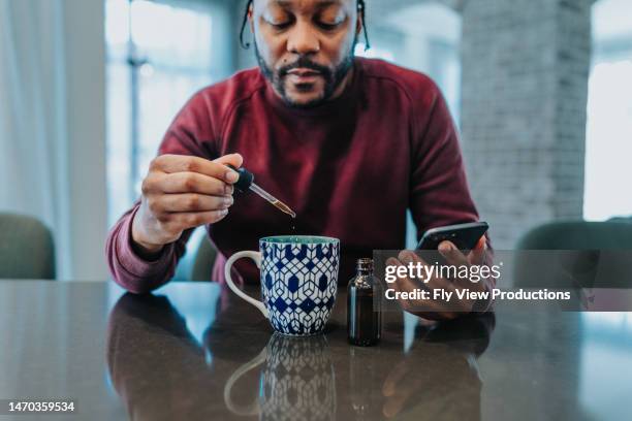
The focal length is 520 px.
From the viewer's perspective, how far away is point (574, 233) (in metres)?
1.20

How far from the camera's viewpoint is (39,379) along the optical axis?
523 millimetres

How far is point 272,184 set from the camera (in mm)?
1045

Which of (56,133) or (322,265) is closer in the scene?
(322,265)

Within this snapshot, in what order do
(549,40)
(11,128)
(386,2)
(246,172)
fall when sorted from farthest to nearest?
(386,2)
(549,40)
(11,128)
(246,172)

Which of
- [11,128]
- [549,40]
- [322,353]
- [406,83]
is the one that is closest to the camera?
[322,353]

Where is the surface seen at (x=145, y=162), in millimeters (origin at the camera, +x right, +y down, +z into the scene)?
(-1250, -351, 3799)

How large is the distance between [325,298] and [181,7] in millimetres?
3762

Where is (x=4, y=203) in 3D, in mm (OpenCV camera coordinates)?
(-1274, -27, 2125)

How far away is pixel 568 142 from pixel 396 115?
7.61 ft

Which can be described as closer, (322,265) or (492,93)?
(322,265)

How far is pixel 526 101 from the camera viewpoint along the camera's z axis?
3043mm

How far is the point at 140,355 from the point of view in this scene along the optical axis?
0.59 m

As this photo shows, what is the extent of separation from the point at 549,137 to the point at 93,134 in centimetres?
241

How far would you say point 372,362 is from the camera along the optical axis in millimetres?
564

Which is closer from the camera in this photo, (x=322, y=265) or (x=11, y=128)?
(x=322, y=265)

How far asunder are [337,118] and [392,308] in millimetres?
474

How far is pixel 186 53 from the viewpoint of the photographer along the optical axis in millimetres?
3945

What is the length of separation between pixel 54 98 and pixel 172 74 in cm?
173

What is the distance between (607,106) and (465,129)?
0.82 metres

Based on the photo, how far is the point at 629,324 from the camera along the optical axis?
0.74 meters

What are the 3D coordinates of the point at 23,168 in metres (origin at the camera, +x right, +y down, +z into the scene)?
(-1.23, -0.18, 2.17)

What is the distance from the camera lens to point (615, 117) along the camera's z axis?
3.04 metres
